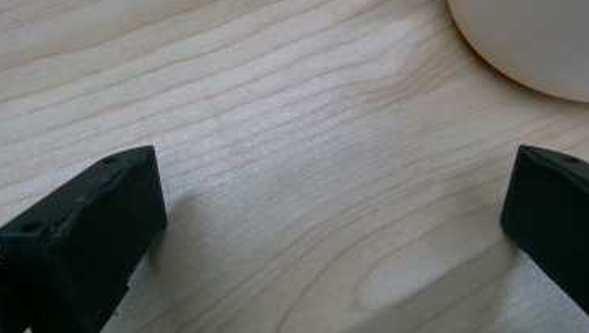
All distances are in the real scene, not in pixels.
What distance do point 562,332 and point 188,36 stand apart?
0.461 ft

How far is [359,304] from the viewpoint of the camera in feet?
0.288

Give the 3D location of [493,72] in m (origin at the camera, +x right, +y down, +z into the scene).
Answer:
(0.067, -0.031, 0.114)

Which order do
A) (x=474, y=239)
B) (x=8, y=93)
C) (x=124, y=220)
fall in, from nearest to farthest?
1. (x=124, y=220)
2. (x=474, y=239)
3. (x=8, y=93)

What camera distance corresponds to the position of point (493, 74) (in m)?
0.113

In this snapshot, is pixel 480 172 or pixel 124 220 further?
pixel 480 172

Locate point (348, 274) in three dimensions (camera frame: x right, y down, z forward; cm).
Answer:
(1.4, 2.8, 9.1)

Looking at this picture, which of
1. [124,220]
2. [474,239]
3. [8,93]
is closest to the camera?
[124,220]

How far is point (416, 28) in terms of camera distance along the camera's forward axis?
0.121 meters

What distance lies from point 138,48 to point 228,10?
0.034 meters

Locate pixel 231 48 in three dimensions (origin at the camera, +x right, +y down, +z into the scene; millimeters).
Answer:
(-21, -40, 119)

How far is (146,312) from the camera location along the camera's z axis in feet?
0.290

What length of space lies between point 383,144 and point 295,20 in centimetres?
5.6

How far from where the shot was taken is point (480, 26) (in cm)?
10.5

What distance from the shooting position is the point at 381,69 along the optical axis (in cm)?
11.5

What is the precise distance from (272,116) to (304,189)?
0.026 meters

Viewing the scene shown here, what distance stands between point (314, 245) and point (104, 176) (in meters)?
0.053

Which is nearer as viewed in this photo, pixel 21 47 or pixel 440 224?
pixel 440 224

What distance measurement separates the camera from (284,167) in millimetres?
102

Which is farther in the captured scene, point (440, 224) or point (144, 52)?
point (144, 52)

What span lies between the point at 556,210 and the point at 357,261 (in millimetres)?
47

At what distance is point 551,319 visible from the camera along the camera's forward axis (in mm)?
85

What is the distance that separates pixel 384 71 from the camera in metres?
0.114
